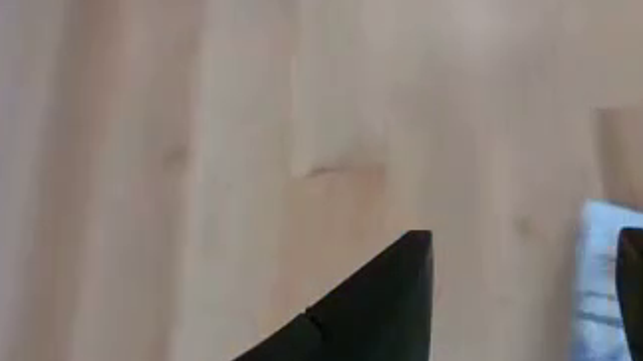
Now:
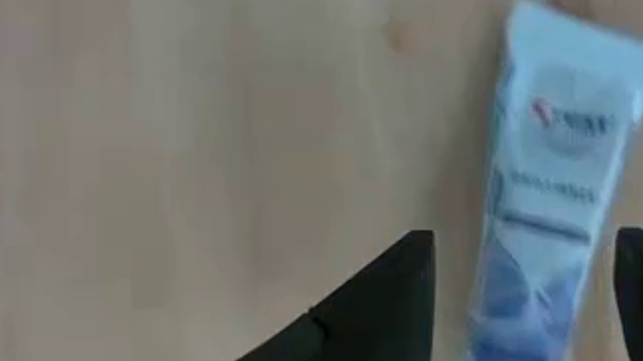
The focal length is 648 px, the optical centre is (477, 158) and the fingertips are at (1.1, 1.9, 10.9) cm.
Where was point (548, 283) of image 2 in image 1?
[609, 352]
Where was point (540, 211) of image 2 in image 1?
[604, 311]
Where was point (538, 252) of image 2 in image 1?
[602, 335]
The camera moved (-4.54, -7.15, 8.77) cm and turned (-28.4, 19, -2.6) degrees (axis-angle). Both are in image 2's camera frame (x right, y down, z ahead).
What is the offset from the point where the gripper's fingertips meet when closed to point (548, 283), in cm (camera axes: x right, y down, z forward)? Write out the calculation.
Same point in image 1: (609, 352)
Lens distortion: small
Without the rotation = (609, 352) rotated by (28.4, -19, 2.6) degrees = (386, 21)
Shift in y = 21 - 283 = -262 px
Pixels from centre = 21 - 158 = -137 px
Depth = (focal length * move down - pixels from centre * move ahead) / shift = (648 * (-7.15) - (-137) * 8.77) / (-262) = (-4633.2 - (-1201.49)) / (-262) = -3431.71 / (-262) = 13.1 cm
Right of the camera = (x - centre x) * depth / focal length = (548 - 477) * 13.1 / 648 = 1.4 cm
Down from the camera = (y - centre y) * depth / focal length = (283 - 158) * 13.1 / 648 = 2.5 cm
Offset = (right, down, depth) - fingertips = (1.4, 2.5, 13.1) - (1.1, 1.9, 10.9) = (0.3, 0.6, 2.2) cm
Would the fingertips close on that exact spot? no
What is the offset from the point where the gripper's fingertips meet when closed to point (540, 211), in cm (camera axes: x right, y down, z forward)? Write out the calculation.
Same point in image 1: (604, 311)
Lens distortion: small
Without the rotation = (604, 311) rotated by (28.4, -19, 2.6) degrees = (383, -19)
Shift in y = -19 - 211 = -230 px
Pixels from centre = -19 - 158 = -177 px
Depth = (focal length * move down - pixels from centre * move ahead) / shift = (648 * (-7.15) - (-177) * 8.77) / (-230) = (-4633.2 - (-1552.29)) / (-230) = -3080.91 / (-230) = 13.4 cm
Right of the camera = (x - centre x) * depth / focal length = (540 - 477) * 13.4 / 648 = 1.3 cm
Down from the camera = (y - centre y) * depth / focal length = (211 - 158) * 13.4 / 648 = 1.1 cm
Offset = (right, down, depth) - fingertips = (1.3, 1.1, 13.4) - (1.1, 1.9, 10.9) = (0.2, -0.8, 2.5) cm
Would the fingertips close on that exact spot? no
